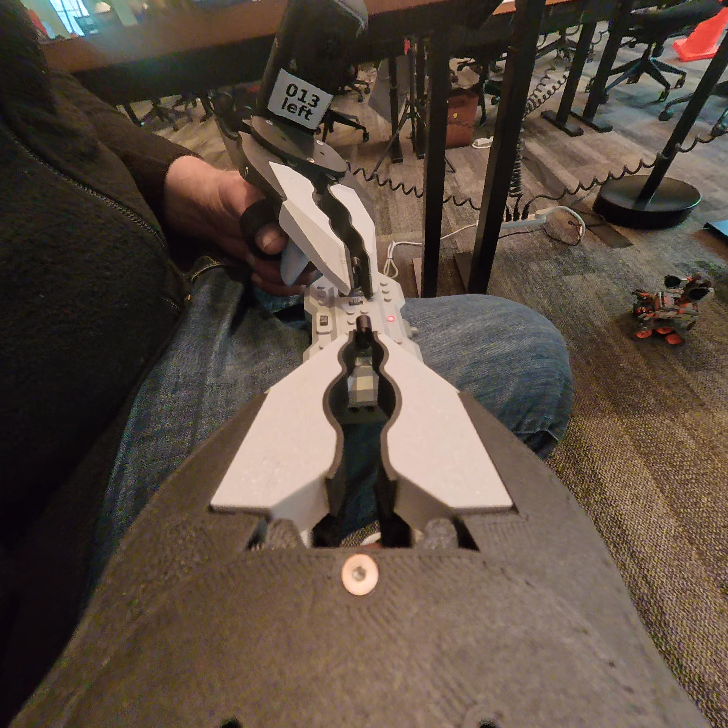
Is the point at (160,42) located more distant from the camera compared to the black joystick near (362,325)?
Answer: Yes
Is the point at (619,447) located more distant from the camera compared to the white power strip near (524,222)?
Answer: No
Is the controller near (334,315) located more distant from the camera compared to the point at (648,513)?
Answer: No
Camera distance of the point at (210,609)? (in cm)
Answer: Approximately 4.5 cm
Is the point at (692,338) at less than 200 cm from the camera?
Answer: Yes
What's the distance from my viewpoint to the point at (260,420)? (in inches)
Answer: Approximately 3.3 in
